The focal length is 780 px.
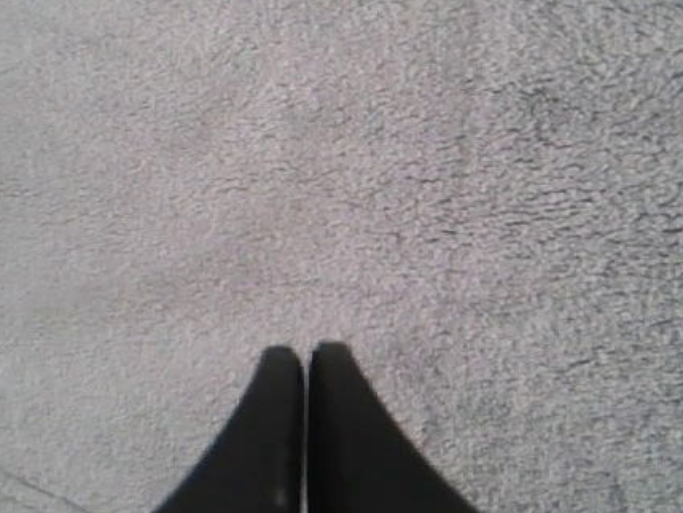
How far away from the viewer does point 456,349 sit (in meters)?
0.197

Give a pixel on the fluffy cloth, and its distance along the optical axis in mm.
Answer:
(359, 133), 194 mm

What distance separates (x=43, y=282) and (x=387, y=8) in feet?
0.492

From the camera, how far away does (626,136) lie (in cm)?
16.6

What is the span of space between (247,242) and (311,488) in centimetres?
12.1

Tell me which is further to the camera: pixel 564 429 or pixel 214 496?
pixel 564 429

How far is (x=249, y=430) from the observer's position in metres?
0.091

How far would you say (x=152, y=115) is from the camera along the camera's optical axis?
0.224 meters

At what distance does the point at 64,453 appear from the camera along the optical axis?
0.272m

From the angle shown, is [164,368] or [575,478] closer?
[575,478]

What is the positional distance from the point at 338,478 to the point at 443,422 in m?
0.124

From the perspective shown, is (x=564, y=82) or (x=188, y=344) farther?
(x=188, y=344)

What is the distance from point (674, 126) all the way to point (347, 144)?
74 mm

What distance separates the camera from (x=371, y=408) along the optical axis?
0.098 meters

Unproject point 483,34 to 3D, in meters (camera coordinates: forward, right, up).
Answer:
(0.175, 0.032, 0.050)

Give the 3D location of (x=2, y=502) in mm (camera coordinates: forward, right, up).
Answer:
(293, -125, -90)

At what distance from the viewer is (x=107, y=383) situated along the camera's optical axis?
0.837 feet

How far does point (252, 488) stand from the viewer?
7.9cm
